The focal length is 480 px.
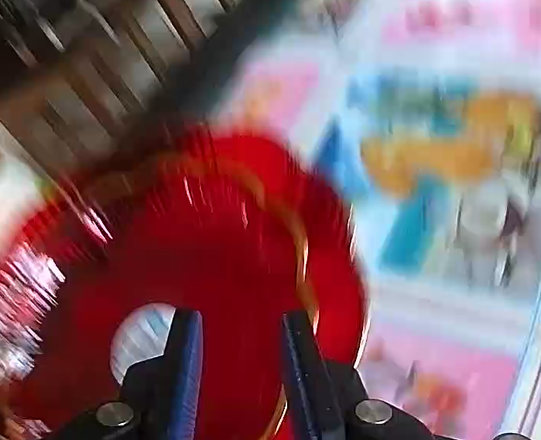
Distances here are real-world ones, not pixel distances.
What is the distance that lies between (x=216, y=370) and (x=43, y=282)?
0.116 m

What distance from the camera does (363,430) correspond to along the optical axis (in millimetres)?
76

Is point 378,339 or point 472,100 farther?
point 472,100

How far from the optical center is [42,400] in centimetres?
20.7

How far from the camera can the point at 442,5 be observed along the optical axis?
0.295 metres

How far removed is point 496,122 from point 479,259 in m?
0.080

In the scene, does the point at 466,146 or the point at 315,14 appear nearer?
the point at 466,146

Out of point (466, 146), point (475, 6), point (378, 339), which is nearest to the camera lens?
point (378, 339)

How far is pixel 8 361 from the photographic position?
213 millimetres

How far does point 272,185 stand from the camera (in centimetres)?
20.3

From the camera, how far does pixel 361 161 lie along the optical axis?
0.789 feet

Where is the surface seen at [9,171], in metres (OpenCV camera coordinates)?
(-0.773, -0.139, 1.265)

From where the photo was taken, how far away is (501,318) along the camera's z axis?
16.8cm

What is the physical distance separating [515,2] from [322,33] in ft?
0.463

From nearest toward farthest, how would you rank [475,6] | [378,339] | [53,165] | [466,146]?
1. [378,339]
2. [466,146]
3. [475,6]
4. [53,165]

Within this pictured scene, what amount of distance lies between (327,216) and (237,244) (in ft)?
0.221

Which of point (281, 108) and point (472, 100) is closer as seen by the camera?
point (472, 100)

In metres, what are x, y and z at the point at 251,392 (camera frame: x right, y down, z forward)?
(-0.007, 0.069, 0.182)

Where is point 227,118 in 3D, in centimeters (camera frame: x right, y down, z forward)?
(-2.7, -6.5, 30.0)

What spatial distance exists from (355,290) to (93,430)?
95 mm

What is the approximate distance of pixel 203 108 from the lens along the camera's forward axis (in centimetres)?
31.6

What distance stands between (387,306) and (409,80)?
0.139 m

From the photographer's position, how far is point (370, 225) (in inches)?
8.53
